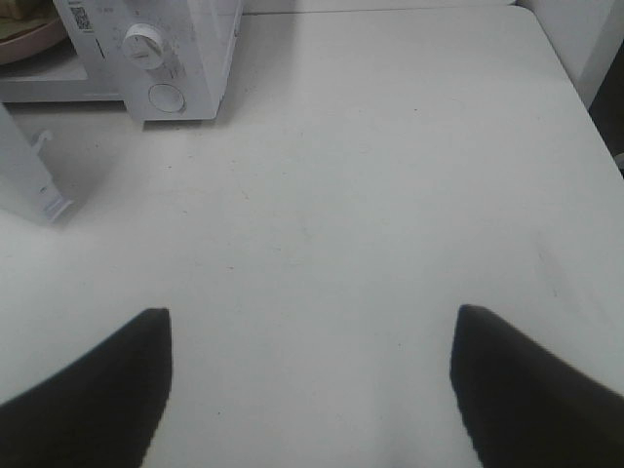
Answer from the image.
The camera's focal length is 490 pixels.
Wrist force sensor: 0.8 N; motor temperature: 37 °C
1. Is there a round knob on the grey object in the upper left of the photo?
Yes, there is.
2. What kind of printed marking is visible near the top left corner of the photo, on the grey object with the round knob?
There is a black-and-white square marking that resembles a QR code.
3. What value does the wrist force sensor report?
0.8 N
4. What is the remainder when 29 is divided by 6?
Five
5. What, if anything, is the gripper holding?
Nothing; it is empty.
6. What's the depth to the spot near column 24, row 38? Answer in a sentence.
That's 51.9 cm.
